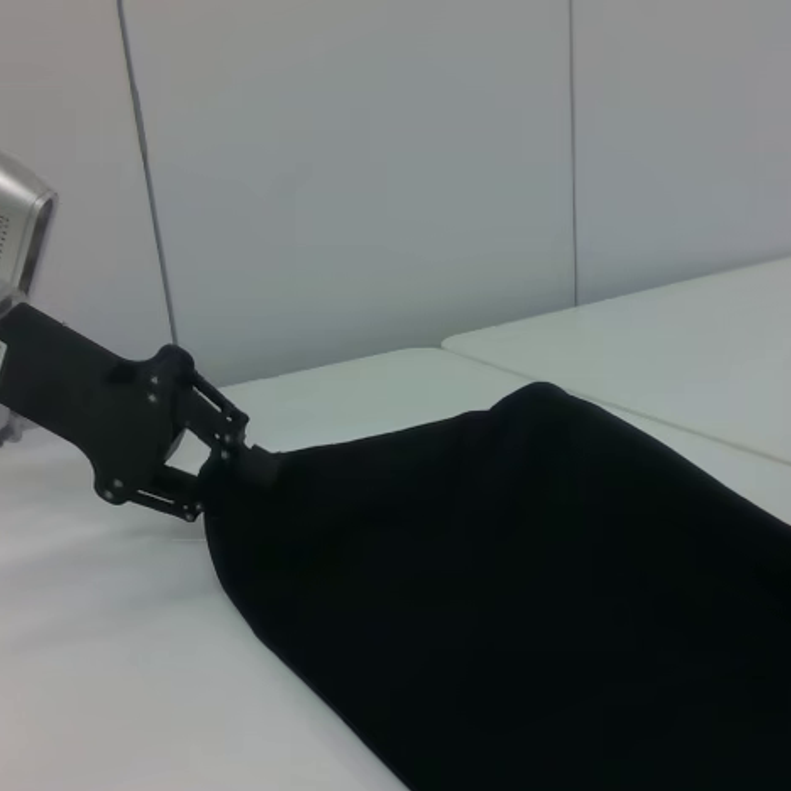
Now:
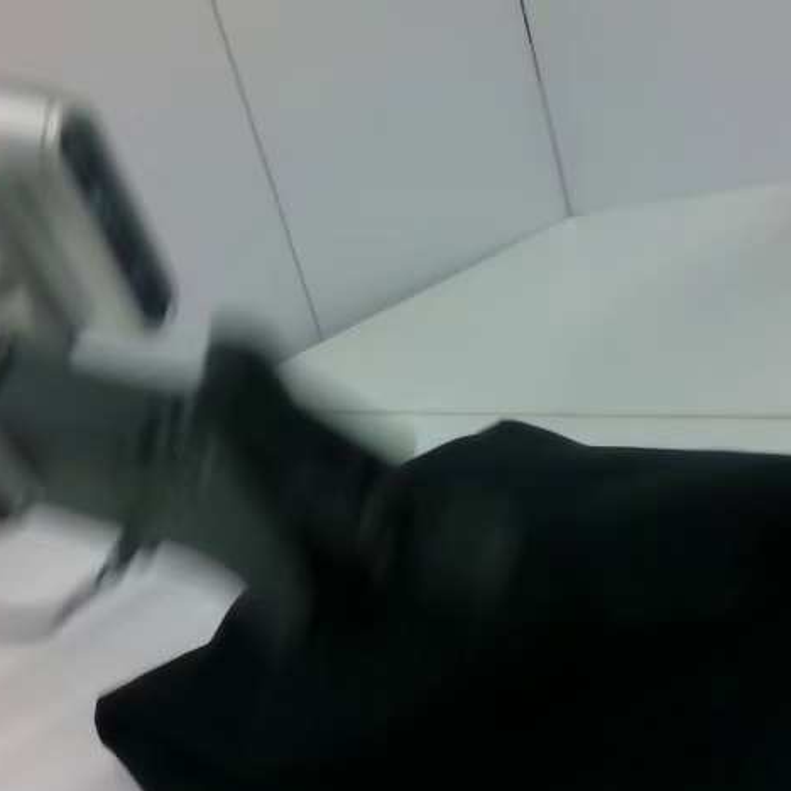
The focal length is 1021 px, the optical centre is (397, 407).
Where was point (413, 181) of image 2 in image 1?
[722, 158]
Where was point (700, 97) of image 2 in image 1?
out of view
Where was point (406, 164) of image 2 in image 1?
[721, 138]
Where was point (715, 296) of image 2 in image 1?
out of view
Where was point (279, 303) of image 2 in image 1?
[543, 256]
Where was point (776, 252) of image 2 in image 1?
out of view
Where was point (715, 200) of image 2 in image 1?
out of view
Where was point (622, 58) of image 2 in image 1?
out of view
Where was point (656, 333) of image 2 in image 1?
out of view
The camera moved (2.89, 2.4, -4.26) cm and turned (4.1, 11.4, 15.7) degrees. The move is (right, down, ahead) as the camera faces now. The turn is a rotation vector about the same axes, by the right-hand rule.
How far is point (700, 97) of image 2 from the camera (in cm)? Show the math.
Match in image 1: out of view, so can't triangulate
Depth by eye ≈ 110.3 cm
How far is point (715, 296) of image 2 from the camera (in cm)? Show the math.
Match in image 1: out of view, so can't triangulate
Depth by eye ≈ 74.5 cm
